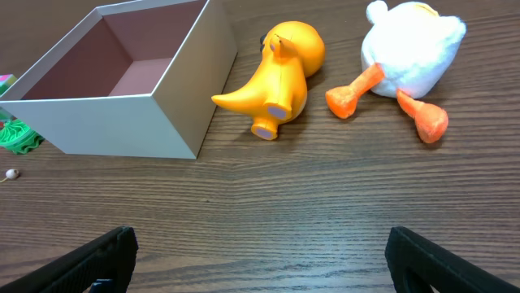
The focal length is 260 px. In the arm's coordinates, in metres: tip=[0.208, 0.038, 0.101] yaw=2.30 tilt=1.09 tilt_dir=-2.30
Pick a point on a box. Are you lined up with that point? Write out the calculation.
Box: at (140, 47)
Spot straight below the gripper: (291, 291)
Gap right in the picture ≈ -0.209 m
Gap up in the picture ≈ 0.335 m
Picture right, in the arm's axes = (cos(yaw), sin(yaw)) = (cos(2.30), sin(2.30)) = (-0.666, 0.746)
Picture up, in the arm's axes = (-sin(yaw), cos(yaw)) = (-0.746, -0.666)
Move = gap right · picture right + gap up · picture up = -0.209 · (-0.666, 0.746) + 0.335 · (-0.746, -0.666) = (-0.111, -0.379) m
Target = tip + move = (0.208, 0.038) + (-0.111, -0.379) = (0.097, -0.341) m
Distance to move = √((-0.111)² + (-0.379)²) = 0.395 m
Lined up (within 0.02 m)? 0.395 ≥ 0.02, so no
